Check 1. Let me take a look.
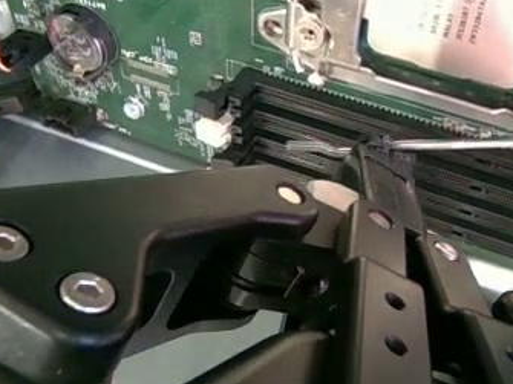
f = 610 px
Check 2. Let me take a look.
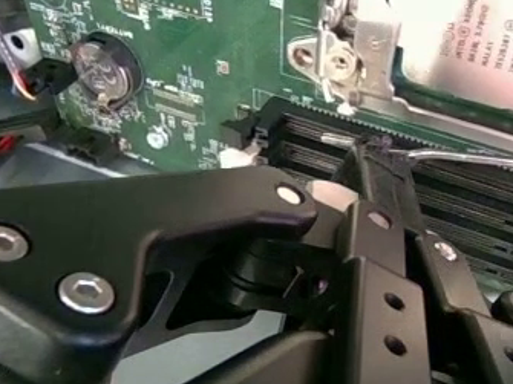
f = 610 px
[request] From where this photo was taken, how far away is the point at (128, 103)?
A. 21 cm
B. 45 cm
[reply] A
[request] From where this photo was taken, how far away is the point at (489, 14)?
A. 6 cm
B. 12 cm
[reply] B
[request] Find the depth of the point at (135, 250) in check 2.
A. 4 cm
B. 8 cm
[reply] B
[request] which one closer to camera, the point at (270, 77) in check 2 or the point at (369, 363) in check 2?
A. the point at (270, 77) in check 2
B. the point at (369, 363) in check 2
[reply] B
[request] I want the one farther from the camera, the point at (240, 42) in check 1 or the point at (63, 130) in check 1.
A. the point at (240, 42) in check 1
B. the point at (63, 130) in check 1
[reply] B
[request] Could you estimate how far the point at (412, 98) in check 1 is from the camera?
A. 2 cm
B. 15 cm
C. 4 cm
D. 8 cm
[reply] B
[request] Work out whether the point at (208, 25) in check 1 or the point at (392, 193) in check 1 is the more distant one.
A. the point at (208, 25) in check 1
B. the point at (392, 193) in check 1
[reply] A
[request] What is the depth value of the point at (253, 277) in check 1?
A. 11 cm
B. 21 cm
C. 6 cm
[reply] A
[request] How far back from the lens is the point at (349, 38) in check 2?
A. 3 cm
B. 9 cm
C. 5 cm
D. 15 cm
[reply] D
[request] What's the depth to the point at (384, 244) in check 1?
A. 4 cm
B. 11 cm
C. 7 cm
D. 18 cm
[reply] B
